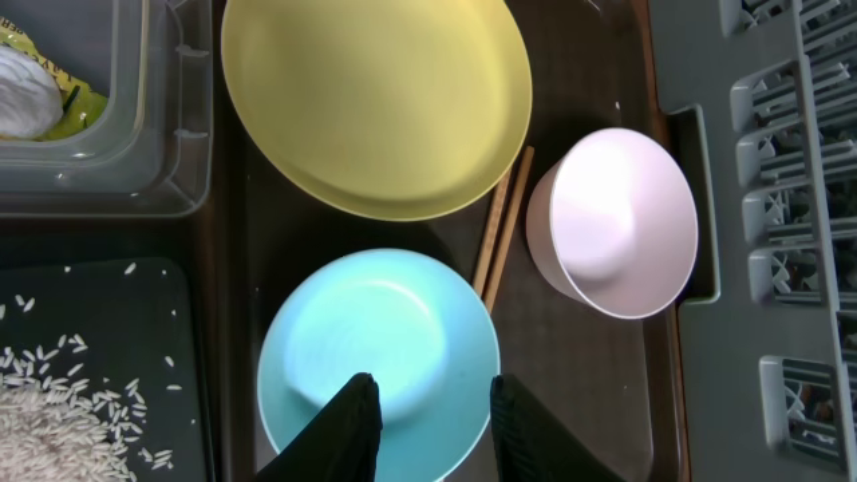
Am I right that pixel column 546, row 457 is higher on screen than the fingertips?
no
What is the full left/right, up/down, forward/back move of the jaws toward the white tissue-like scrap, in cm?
16.9 centimetres left, 4.6 centimetres up and 11.9 centimetres forward
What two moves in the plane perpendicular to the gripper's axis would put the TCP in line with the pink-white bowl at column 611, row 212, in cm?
13.1 centimetres right and 4.8 centimetres down
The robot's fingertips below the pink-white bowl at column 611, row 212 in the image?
yes
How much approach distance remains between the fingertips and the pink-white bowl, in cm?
around 22.3 centimetres
